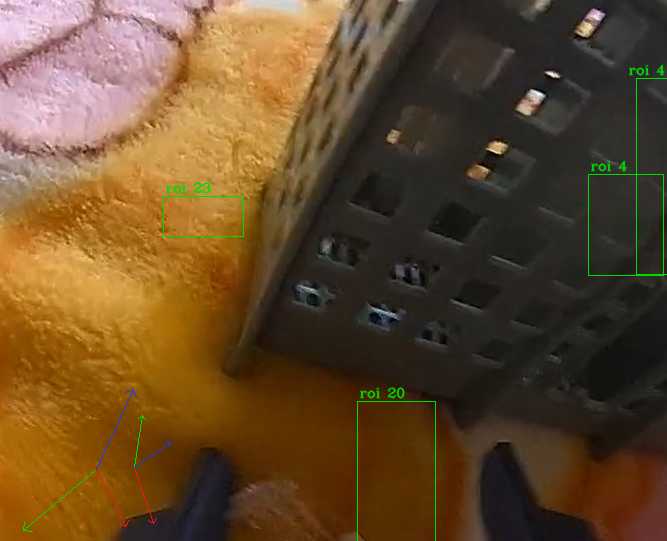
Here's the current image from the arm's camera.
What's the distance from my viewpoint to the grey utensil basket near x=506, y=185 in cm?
Somewhere near 10 cm.

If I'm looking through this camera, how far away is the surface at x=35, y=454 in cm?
That's 10 cm.

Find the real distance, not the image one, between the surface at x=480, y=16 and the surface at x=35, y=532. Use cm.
About 11 cm.

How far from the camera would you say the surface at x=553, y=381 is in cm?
The camera is 14 cm from the surface at x=553, y=381.

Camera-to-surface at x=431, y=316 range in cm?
Looks like 12 cm.

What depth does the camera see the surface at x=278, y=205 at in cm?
About 14 cm from the camera.

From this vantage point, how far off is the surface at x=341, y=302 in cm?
It's 12 cm away.

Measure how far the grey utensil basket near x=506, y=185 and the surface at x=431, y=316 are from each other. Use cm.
My estimate is 4 cm.

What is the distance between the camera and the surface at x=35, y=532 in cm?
I'd estimate 9 cm.

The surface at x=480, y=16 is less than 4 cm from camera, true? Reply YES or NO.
NO

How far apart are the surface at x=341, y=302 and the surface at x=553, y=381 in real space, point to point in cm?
Looks like 6 cm.

